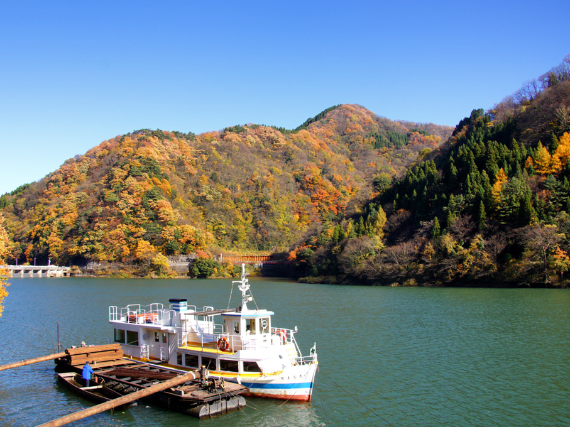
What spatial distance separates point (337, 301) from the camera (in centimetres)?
5698

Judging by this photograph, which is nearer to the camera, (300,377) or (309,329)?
(300,377)

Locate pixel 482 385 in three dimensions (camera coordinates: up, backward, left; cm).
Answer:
(-857, -2285, -983)

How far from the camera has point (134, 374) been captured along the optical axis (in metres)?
21.5

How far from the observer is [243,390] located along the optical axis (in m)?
20.1

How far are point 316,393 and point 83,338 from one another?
21.0 meters

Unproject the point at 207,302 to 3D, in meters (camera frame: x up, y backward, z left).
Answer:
(-10.84, -54.76, 9.51)

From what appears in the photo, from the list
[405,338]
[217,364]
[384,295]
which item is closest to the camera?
[217,364]

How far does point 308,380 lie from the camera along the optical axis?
20.5 m

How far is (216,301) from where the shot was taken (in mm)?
55819

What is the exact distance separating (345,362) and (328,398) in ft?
20.0

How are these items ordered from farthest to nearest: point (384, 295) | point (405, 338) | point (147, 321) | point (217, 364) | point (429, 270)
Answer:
point (429, 270) → point (384, 295) → point (405, 338) → point (147, 321) → point (217, 364)

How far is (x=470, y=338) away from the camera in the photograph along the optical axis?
3275 cm

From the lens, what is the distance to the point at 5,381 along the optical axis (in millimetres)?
24368

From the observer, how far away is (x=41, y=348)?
31.9 meters

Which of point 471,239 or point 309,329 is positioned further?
point 471,239

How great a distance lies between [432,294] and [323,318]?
81.4ft

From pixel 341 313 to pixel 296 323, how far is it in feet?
26.4

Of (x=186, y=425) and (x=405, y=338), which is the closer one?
(x=186, y=425)

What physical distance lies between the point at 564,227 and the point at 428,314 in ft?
110

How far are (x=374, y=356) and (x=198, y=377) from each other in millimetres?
12402

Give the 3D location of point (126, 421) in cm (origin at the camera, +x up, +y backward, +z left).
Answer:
(-877, -1881, 667)

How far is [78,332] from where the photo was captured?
1433 inches
